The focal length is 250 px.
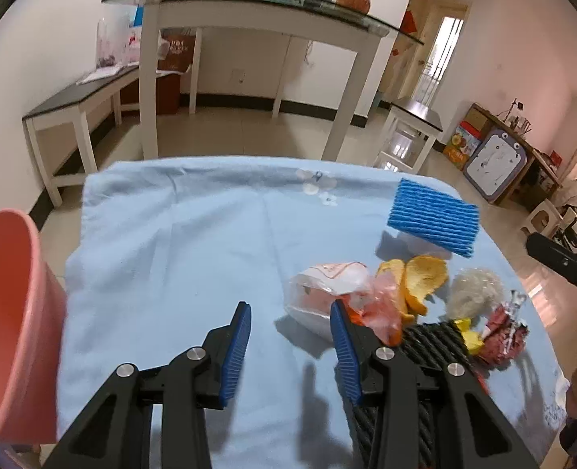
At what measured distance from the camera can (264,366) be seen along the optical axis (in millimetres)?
135

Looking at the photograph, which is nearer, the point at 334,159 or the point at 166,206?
the point at 166,206

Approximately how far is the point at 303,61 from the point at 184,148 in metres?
1.074

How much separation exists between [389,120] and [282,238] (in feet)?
4.155

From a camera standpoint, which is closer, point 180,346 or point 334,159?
point 180,346

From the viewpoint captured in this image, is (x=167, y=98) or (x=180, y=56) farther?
(x=167, y=98)

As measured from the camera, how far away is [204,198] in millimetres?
217

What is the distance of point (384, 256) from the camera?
0.732 ft

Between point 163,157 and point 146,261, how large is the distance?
1.124 meters

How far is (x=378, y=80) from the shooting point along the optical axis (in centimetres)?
166.1

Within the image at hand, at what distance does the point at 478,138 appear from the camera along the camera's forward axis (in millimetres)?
1805

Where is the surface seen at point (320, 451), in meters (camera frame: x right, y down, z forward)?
(0.019, 0.126, 0.101)

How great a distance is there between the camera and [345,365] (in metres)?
0.083

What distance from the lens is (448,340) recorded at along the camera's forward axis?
11.9cm

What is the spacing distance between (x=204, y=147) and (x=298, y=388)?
128.7 cm

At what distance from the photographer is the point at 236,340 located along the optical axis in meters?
0.089

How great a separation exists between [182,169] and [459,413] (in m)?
0.259

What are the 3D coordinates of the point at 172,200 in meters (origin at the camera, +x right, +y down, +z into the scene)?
(-0.106, -0.032, 0.206)

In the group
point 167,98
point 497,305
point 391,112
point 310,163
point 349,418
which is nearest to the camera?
point 349,418

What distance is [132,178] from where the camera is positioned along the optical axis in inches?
7.86

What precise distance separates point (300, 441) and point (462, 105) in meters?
2.960

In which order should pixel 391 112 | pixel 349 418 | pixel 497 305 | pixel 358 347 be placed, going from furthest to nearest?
pixel 391 112 > pixel 497 305 > pixel 349 418 > pixel 358 347

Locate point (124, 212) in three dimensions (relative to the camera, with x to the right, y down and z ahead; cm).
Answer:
(-14.2, -2.0, 17.9)
